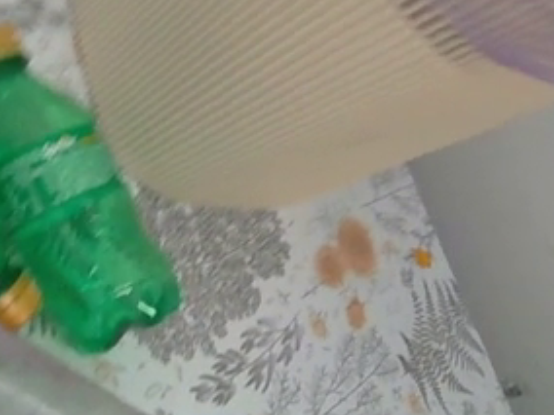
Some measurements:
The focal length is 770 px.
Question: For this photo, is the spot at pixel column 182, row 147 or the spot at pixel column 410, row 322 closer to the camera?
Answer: The spot at pixel column 182, row 147

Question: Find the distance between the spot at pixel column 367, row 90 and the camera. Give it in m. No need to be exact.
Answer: 0.34 m

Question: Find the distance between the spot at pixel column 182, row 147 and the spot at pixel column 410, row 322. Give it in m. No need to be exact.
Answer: 0.27 m

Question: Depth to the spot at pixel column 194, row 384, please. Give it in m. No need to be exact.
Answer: 0.42 m

